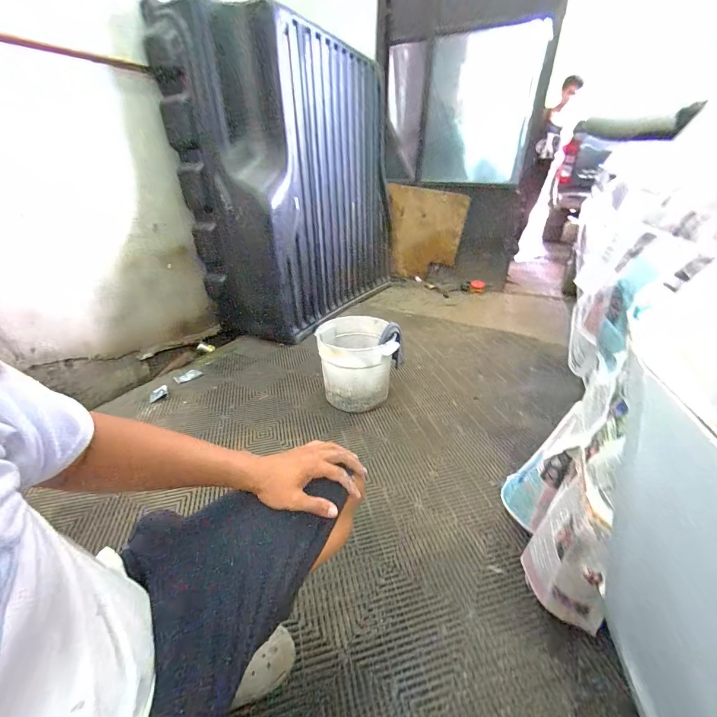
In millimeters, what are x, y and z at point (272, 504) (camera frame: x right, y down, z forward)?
(-125, 211, 490)

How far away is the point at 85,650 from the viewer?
0.29 metres

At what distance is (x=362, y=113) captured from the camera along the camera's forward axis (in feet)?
5.14

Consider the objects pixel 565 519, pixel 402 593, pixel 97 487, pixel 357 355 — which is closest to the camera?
pixel 97 487

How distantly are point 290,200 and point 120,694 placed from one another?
1775 mm

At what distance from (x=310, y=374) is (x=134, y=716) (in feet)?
4.27

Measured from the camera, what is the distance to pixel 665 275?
1.732ft

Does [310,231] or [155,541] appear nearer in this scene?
[155,541]

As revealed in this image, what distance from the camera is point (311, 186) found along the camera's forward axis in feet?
5.97

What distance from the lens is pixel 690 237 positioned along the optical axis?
1.725 ft

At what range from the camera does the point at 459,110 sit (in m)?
2.29

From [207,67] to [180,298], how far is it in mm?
1154

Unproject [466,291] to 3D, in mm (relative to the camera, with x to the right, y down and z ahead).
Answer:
(887, -550, 2790)

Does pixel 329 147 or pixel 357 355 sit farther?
pixel 329 147

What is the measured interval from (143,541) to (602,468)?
27.41 inches

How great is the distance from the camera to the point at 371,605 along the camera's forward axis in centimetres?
75.9

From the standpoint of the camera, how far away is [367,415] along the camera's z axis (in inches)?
52.90

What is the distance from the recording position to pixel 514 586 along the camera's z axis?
2.596ft

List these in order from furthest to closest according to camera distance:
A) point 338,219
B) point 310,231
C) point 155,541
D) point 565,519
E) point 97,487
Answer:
point 338,219
point 310,231
point 565,519
point 155,541
point 97,487

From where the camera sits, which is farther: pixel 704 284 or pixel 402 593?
pixel 402 593

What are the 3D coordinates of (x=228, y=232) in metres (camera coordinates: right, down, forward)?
(-0.613, -0.593, 1.594)

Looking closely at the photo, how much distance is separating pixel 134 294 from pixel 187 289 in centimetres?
25.4

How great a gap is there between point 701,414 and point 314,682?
30.19 inches
